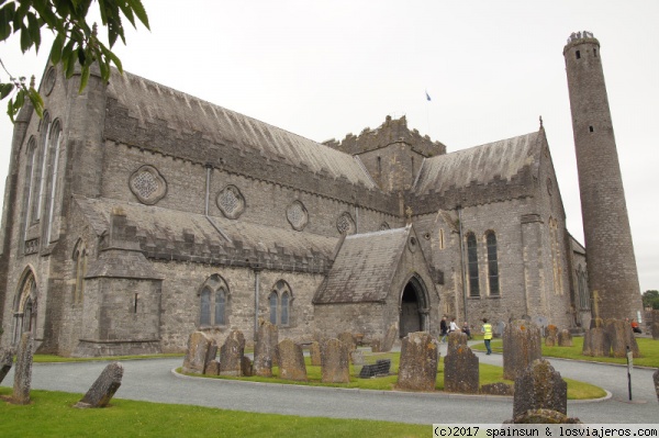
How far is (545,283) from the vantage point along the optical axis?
1211 inches

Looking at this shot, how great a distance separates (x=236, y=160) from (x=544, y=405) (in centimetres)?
2318

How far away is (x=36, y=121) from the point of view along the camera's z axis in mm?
25281

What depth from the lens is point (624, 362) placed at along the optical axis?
57.5 feet

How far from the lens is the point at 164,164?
2491 centimetres

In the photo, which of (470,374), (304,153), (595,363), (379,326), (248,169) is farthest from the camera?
(304,153)

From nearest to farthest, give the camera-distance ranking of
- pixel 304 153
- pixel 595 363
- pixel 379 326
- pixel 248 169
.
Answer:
pixel 595 363
pixel 379 326
pixel 248 169
pixel 304 153

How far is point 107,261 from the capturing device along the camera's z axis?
18750mm

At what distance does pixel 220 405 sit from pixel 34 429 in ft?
10.5

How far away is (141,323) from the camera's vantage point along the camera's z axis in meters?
18.9

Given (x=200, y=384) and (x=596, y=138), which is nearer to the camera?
(x=200, y=384)

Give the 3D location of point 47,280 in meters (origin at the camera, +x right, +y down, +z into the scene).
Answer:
(-10.60, 2.31, 20.25)

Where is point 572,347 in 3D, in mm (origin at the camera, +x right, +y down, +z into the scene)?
(10378, 5482, 22953)

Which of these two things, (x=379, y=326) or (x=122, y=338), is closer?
(x=122, y=338)

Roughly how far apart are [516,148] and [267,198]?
690 inches

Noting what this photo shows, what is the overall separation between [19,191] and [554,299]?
95.8ft

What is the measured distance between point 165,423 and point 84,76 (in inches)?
244

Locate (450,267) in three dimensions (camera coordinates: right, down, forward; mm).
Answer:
(7556, 3009, 33500)

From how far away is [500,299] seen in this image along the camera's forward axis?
1268 inches

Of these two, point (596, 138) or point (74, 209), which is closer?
point (74, 209)

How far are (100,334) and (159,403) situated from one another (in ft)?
30.9

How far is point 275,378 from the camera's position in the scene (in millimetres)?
13758

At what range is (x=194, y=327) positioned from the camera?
69.6ft
